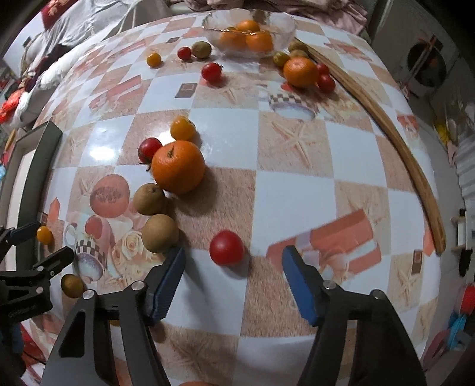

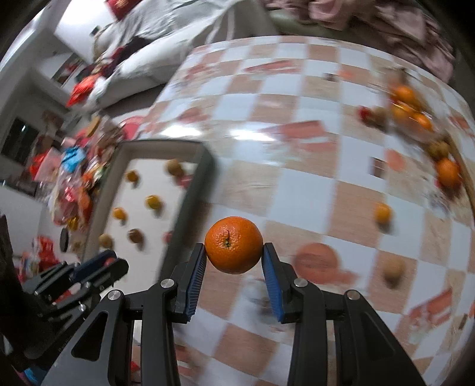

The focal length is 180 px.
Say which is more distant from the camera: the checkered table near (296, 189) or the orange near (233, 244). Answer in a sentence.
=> It's the checkered table.
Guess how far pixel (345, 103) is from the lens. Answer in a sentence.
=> It's roughly 19.9 centimetres from the lens.
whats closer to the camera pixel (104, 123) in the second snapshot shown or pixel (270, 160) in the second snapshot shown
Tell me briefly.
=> Pixel (270, 160) in the second snapshot shown.
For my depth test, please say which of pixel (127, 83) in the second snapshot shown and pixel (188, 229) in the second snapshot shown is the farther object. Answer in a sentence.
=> That's pixel (127, 83) in the second snapshot shown.
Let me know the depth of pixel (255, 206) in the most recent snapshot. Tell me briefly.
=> 20.6 centimetres, roughly.
